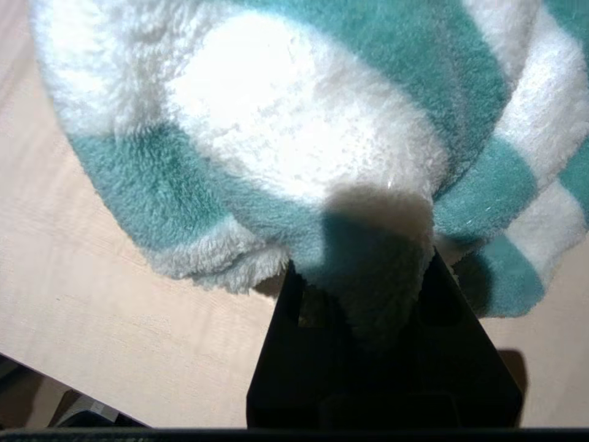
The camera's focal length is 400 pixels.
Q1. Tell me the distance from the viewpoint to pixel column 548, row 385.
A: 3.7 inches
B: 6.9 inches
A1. B

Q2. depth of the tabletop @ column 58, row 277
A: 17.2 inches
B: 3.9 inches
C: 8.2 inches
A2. C

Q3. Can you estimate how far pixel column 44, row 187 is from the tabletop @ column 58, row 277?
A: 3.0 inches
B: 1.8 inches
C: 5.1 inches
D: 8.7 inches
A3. B

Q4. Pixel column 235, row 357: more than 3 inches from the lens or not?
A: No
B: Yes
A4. B

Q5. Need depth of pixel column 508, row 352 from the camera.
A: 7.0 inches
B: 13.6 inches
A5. A

